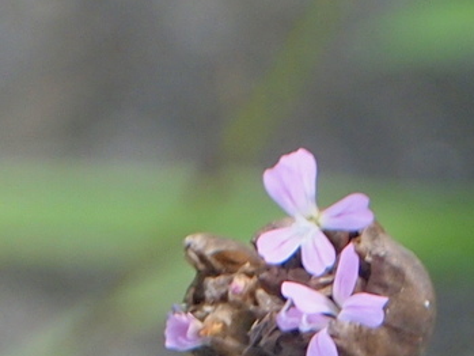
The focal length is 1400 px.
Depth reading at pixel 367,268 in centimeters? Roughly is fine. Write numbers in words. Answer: eight centimetres
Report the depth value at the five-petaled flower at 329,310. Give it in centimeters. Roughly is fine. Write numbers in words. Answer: eight centimetres
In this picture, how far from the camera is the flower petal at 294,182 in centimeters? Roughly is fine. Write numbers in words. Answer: eight centimetres
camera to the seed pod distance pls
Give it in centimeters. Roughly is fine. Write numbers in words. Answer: eight centimetres
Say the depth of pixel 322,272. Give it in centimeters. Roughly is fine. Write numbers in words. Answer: eight centimetres
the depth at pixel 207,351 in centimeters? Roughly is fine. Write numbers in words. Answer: eight centimetres
